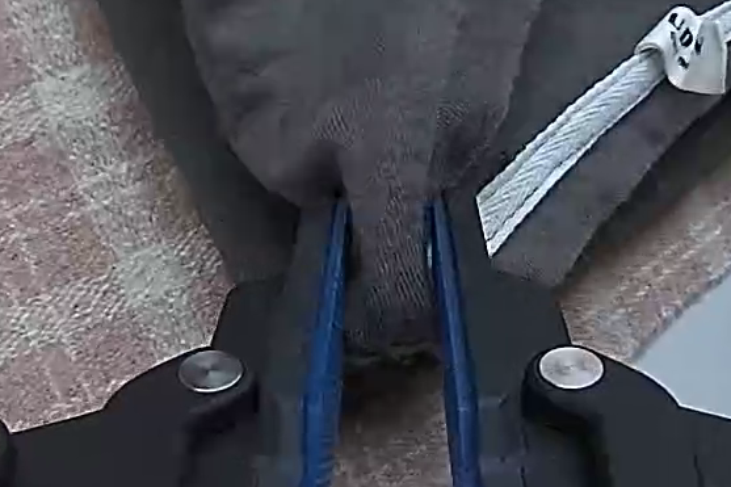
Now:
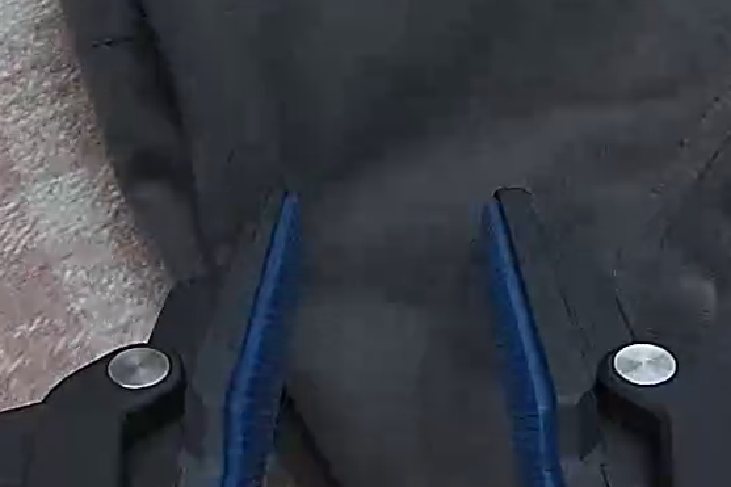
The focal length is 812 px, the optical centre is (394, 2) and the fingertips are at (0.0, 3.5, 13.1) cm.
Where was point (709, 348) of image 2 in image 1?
[537, 54]
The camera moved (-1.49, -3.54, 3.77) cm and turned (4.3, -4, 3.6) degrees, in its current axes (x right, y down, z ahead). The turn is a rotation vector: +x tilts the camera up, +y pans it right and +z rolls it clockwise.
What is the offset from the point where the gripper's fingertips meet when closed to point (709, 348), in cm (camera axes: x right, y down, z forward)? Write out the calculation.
In image 1: (537, 54)
Lens distortion: too large to triangulate
Depth ≈ 13.4 cm
Right of the camera ≈ 5.9 cm
Down from the camera ≈ 6.5 cm
Offset = (right, down, depth) − fingertips = (5.9, 6.5, 13.4) − (0.0, 3.5, 13.1) = (5.9, 3.0, 0.3) cm
If I closed now, would that point be between the fingertips? no
